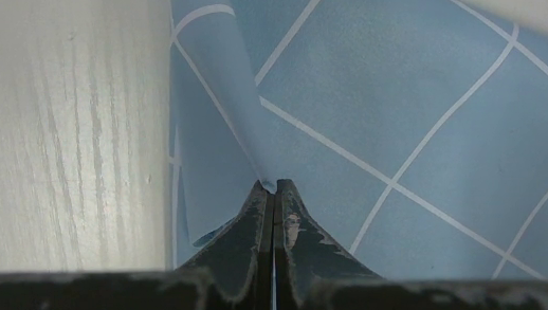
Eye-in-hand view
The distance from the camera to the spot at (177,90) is 0.19 metres.
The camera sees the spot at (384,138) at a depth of 0.21 metres.
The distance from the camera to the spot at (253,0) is 0.18 metres.
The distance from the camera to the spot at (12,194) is 0.19 metres.
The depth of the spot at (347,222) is 0.22 metres.
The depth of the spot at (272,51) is 0.19 metres.
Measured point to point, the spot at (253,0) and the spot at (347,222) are 0.11 metres apart.
